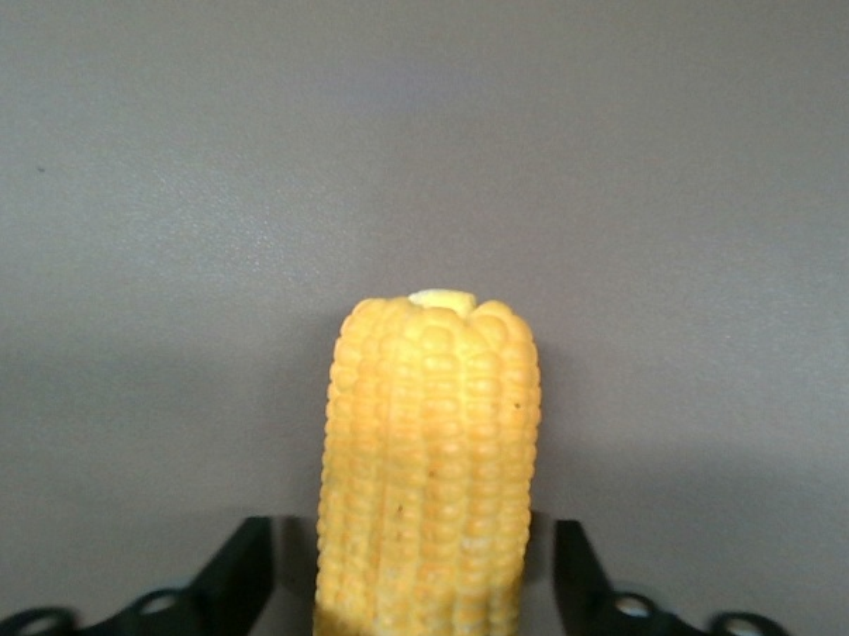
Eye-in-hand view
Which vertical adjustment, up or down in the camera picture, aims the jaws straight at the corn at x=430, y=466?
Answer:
up
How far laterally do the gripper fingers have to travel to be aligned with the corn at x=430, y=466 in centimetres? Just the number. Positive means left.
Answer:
-0.5
